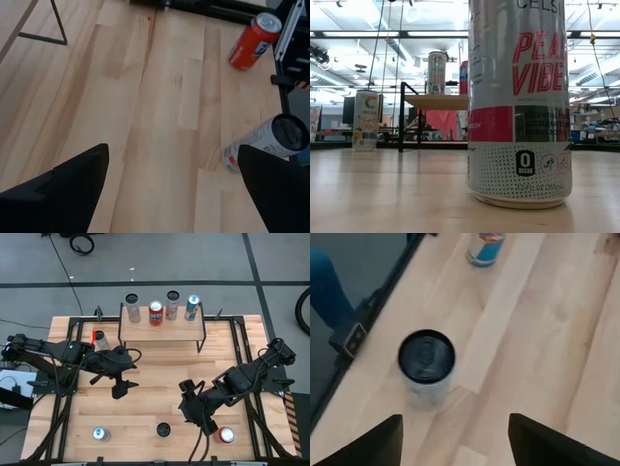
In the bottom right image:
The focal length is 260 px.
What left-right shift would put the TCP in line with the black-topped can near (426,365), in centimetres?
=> Left: 1.8 cm
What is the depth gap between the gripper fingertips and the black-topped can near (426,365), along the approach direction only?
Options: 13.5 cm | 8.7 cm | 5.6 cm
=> 13.5 cm
